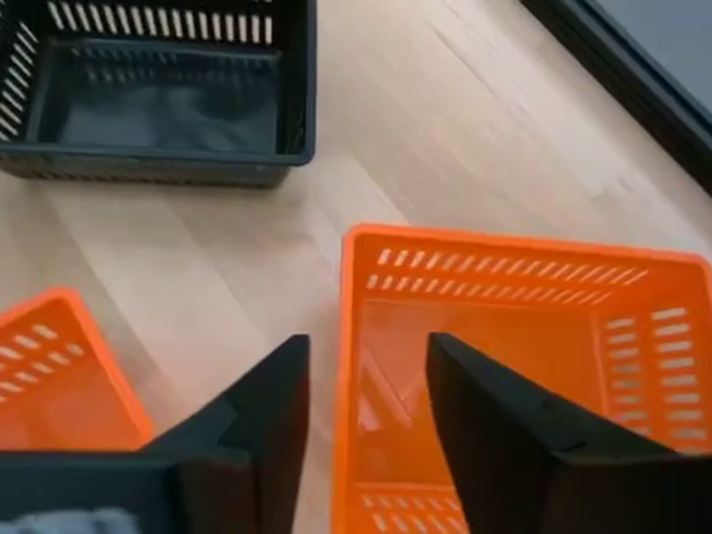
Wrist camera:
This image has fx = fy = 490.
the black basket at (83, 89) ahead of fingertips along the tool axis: 16.2 cm
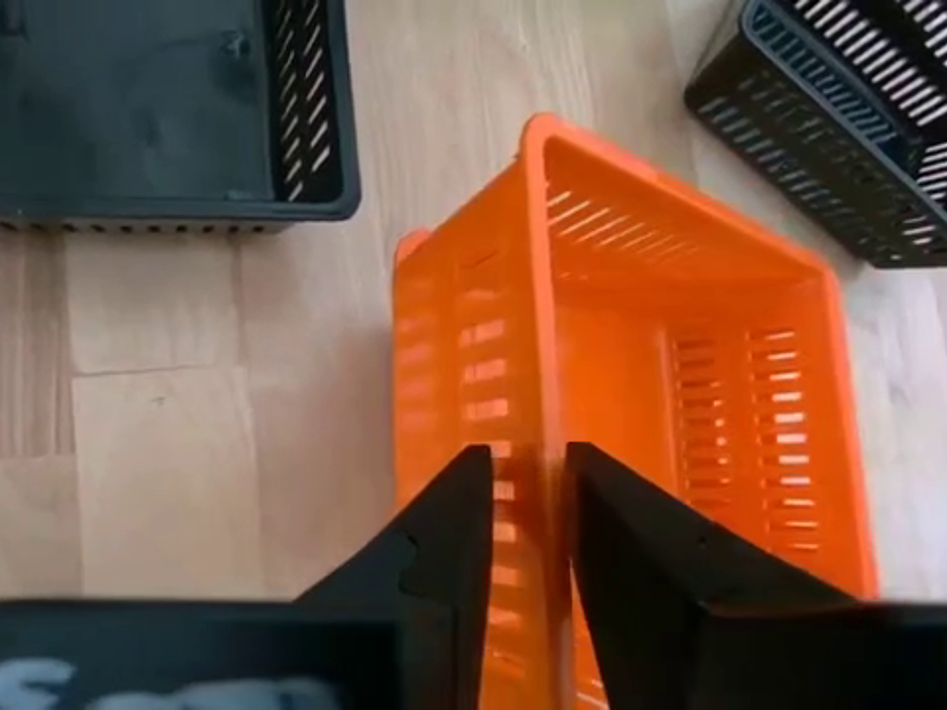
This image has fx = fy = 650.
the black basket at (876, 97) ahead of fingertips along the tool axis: 24.2 cm
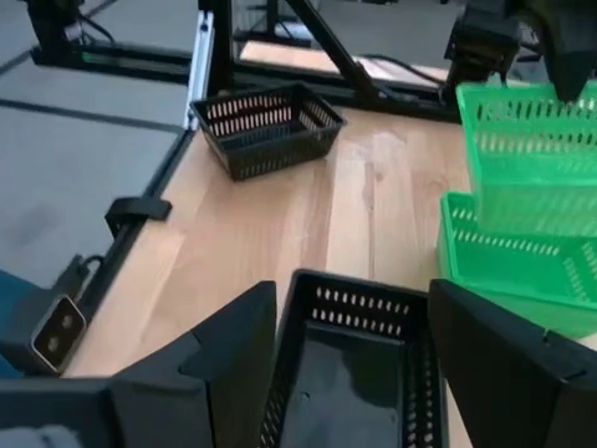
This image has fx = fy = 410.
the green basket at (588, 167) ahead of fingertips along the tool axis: 20.1 cm
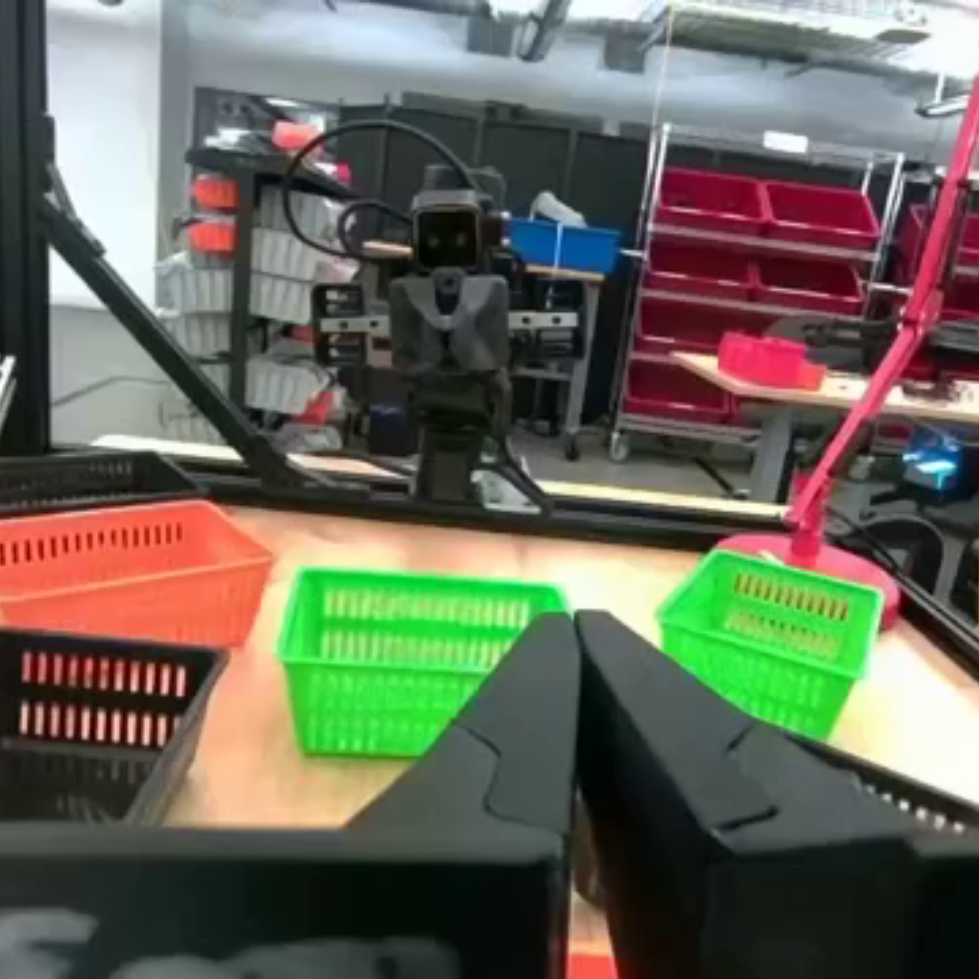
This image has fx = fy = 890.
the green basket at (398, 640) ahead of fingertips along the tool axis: 33.9 cm
